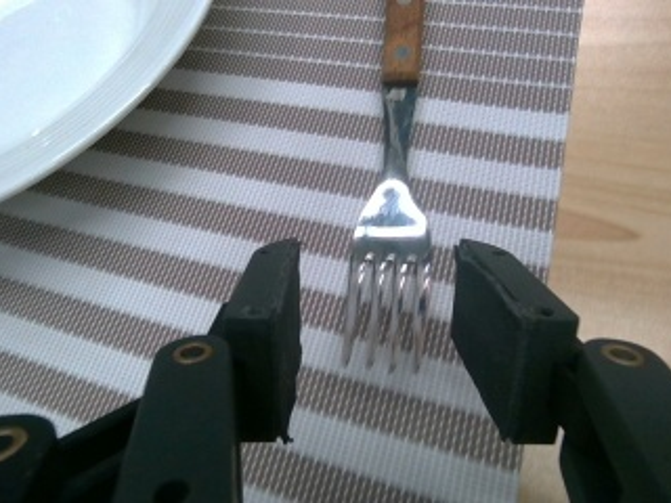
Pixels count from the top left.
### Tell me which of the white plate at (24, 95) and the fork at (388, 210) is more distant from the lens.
The white plate.

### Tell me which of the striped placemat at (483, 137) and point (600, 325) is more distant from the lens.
The striped placemat at (483, 137).

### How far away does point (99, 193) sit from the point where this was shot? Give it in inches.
6.7 inches.

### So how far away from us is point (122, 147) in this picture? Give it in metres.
0.178 metres.

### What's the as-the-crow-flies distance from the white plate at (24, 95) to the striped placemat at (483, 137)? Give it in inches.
7.3 inches.

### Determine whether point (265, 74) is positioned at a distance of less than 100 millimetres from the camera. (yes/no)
No.

